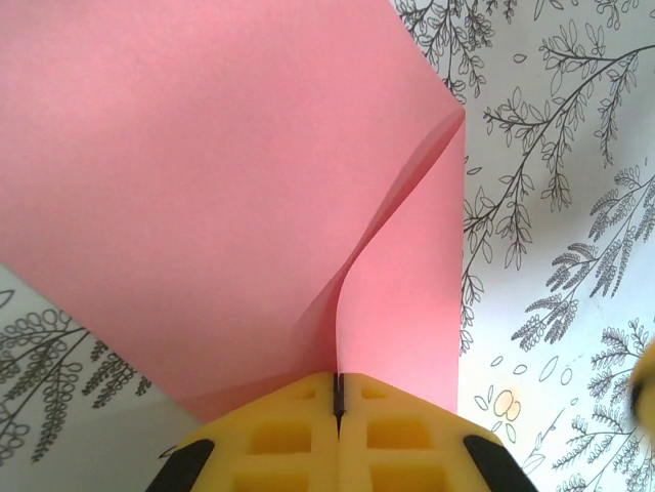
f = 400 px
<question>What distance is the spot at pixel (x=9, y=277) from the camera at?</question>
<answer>~2.6 in</answer>
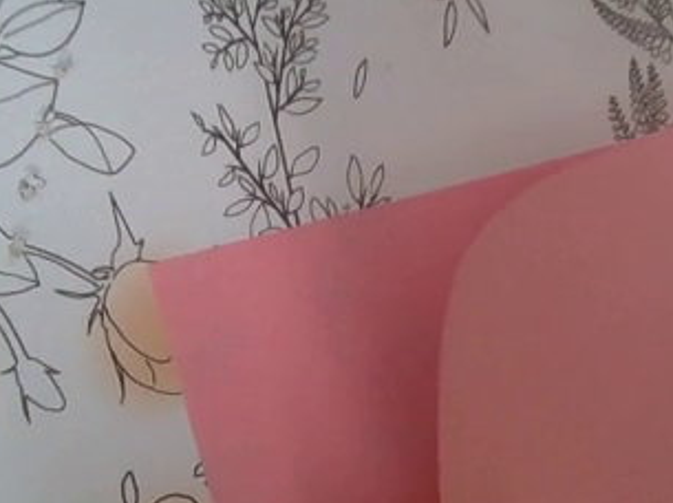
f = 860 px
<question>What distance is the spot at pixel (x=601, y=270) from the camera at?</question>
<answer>~5.2 in</answer>
